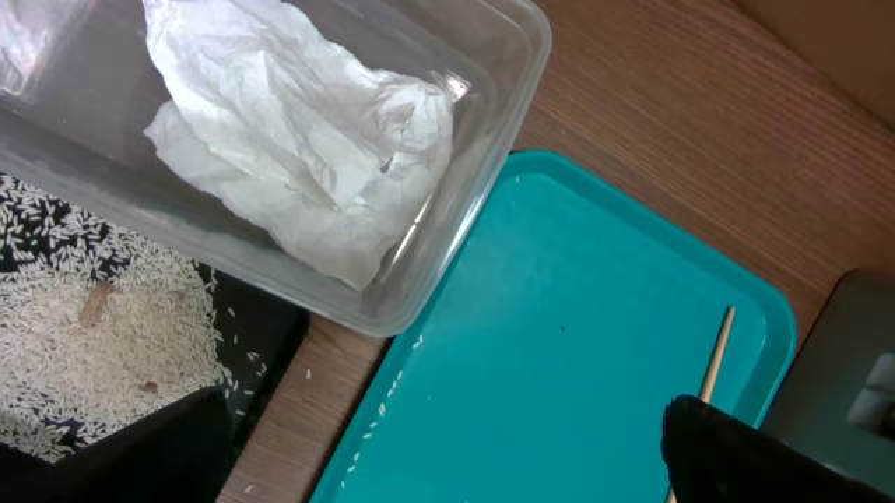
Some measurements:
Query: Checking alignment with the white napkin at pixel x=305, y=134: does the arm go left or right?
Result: left
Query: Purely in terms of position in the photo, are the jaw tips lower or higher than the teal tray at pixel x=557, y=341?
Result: lower
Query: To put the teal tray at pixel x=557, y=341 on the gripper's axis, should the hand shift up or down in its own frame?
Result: down
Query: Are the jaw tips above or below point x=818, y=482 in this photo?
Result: above
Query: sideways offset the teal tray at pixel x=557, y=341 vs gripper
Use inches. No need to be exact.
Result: 3 to the right
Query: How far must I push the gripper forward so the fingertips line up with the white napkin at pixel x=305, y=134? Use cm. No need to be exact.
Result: 18
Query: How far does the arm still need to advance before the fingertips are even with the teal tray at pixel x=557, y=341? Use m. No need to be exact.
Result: 0.21
